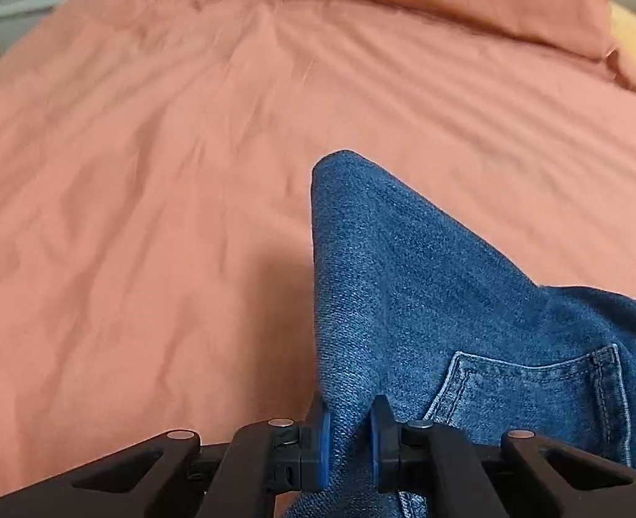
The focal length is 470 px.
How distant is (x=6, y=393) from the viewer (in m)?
0.212

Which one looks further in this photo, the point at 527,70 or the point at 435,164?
the point at 527,70

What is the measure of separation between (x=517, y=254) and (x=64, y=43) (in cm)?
57.3

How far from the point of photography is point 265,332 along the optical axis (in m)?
0.257

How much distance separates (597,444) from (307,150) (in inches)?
11.49

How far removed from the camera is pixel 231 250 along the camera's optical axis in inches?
11.49

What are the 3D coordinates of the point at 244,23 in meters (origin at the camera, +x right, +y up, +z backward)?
(-0.094, 0.291, -0.517)

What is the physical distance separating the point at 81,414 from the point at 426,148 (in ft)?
1.082

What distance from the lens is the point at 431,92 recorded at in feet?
1.469

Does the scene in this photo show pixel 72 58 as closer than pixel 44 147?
No

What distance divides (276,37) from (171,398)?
16.78 inches

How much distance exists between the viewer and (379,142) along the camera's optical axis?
383 millimetres

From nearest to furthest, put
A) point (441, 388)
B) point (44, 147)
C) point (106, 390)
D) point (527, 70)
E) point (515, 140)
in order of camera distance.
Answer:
point (441, 388), point (106, 390), point (44, 147), point (515, 140), point (527, 70)

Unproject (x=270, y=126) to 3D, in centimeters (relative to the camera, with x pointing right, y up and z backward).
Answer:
(-4.2, 11.2, -38.2)

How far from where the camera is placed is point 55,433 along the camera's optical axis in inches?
7.98

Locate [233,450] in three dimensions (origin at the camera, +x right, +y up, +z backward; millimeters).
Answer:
(-17, -38, -86)

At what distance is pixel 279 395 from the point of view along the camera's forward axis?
23.4 cm

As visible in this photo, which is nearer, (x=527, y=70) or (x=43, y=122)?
(x=43, y=122)

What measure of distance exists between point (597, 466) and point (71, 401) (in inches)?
9.42

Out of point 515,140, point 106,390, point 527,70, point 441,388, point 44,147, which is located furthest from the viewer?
point 527,70

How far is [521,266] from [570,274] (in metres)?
0.042

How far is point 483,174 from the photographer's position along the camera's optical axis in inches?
14.66

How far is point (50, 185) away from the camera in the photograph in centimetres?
31.4
